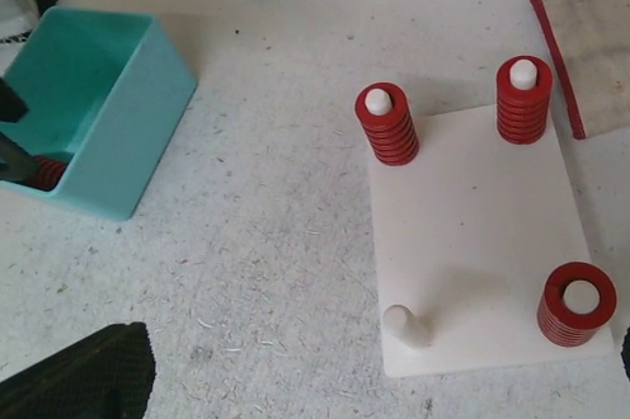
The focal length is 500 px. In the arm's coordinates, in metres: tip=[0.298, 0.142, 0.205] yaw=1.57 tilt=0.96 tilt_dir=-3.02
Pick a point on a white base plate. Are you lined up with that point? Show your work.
White base plate: at (475, 221)
Going straight down, the gripper lands at: (450, 399)
Gap right in the picture ≈ 0.022 m
Gap up in the picture ≈ 0.095 m
Picture right, in the arm's axes = (cos(yaw), sin(yaw)) = (cos(1.57), sin(1.57)) = (0.001, 1.000)
Picture up, in the arm's axes = (-sin(yaw), cos(yaw)) = (-1.000, 0.001)
Move = gap right * picture right + gap up * picture up = 0.022 * (0.001, 1.000) + 0.095 * (-1.000, 0.001) = (-0.095, 0.022) m
Goal = tip + move = (0.298, 0.142) + (-0.095, 0.022) = (0.203, 0.164) m
Length of the move = sqrt((-0.095)^2 + 0.022^2) = 0.098 m
Lined up (within 0.02 m)? 0.098 >= 0.02, so no
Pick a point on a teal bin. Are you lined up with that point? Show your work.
Teal bin: at (100, 71)
Going straight down, the gripper lands at: (450, 399)
Gap right in the picture ≈ -0.270 m
Gap up in the picture ≈ 0.249 m
Picture right, in the arm's axes = (cos(yaw), sin(yaw)) = (cos(1.57), sin(1.57)) = (0.001, 1.000)
Picture up, in the arm's axes = (-sin(yaw), cos(yaw)) = (-1.000, 0.001)
Move = gap right * picture right + gap up * picture up = -0.270 * (0.001, 1.000) + 0.249 * (-1.000, 0.001) = (-0.249, -0.270) m
Goal = tip + move = (0.298, 0.142) + (-0.249, -0.270) = (0.049, -0.128) m
Length of the move = sqrt((-0.249)^2 + (-0.270)^2) = 0.367 m
Lined up (within 0.02 m)? 0.367 >= 0.02, so no
